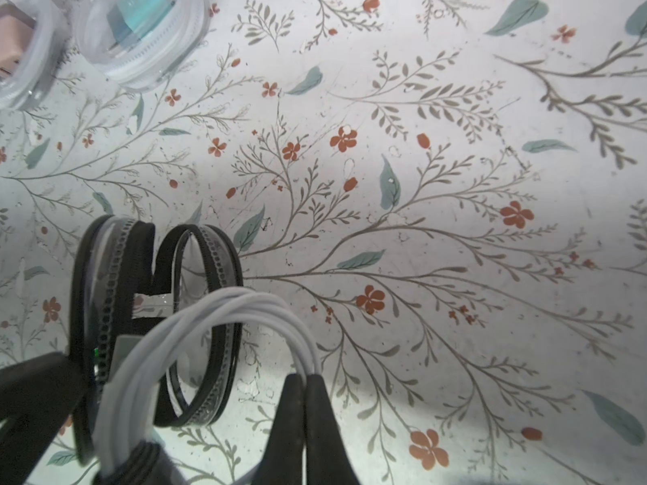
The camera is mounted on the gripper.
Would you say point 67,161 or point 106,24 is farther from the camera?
point 67,161
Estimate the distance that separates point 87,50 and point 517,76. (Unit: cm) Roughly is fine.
30 centimetres
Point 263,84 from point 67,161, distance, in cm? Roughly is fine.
19 centimetres
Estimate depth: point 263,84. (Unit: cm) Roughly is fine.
20 centimetres
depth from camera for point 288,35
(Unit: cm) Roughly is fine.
20 centimetres
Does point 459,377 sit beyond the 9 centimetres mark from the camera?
yep
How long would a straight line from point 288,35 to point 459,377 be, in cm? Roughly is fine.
24 centimetres
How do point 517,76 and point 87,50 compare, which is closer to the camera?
point 517,76
